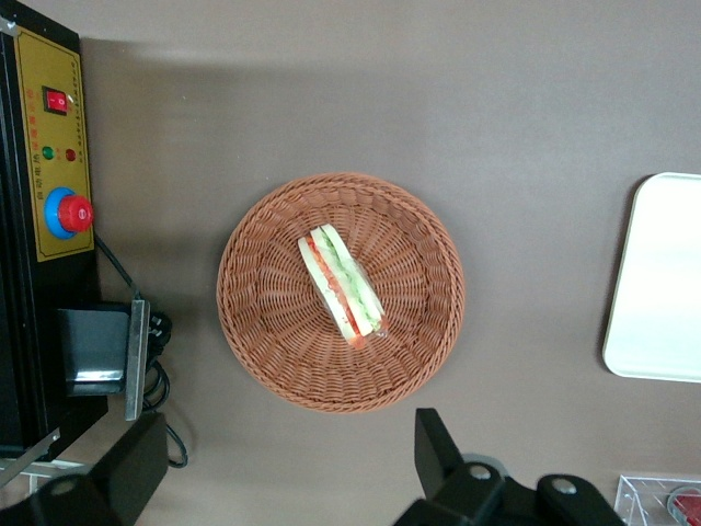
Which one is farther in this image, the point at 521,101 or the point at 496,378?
the point at 496,378

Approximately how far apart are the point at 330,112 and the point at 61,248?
0.345 m

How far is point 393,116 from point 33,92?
0.380 metres

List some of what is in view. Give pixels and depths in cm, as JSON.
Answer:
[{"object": "sandwich", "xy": [342, 285], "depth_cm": 46.1}, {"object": "basket", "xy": [274, 329], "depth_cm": 55.6}]

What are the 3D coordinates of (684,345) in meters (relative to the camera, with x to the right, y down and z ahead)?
(0.434, 0.101, 0.555)

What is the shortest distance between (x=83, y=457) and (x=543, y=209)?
2.379 feet

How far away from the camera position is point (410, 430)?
59.3cm

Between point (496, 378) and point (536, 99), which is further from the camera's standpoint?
point (496, 378)

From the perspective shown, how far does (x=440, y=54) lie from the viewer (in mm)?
500

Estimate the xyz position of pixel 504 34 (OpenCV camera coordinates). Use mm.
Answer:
(177, -274, 495)

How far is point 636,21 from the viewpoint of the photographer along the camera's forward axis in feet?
1.604

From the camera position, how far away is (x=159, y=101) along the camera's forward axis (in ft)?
1.699

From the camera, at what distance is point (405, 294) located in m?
0.542

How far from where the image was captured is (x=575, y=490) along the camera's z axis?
0.312 ft

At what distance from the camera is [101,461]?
11.1 centimetres

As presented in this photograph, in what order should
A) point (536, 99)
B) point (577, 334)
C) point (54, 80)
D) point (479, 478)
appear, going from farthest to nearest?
1. point (577, 334)
2. point (536, 99)
3. point (54, 80)
4. point (479, 478)

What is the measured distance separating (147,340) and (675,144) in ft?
2.226

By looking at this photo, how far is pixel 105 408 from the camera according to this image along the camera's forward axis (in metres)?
0.581
